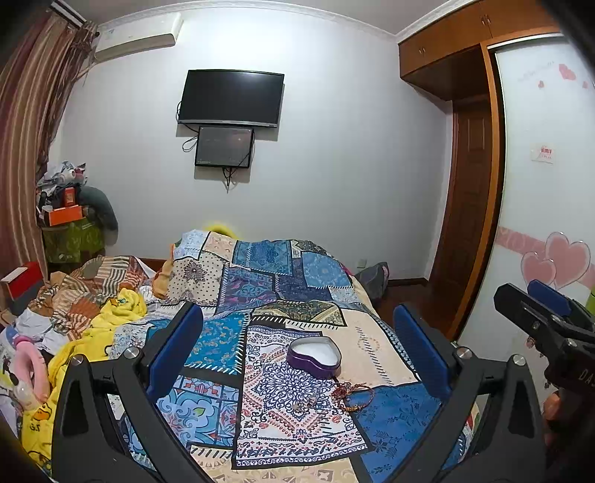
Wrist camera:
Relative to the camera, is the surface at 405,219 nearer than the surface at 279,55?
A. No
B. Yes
A
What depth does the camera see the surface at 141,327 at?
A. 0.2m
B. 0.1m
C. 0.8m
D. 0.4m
D
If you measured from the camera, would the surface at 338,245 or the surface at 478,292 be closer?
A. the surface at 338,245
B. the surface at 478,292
B
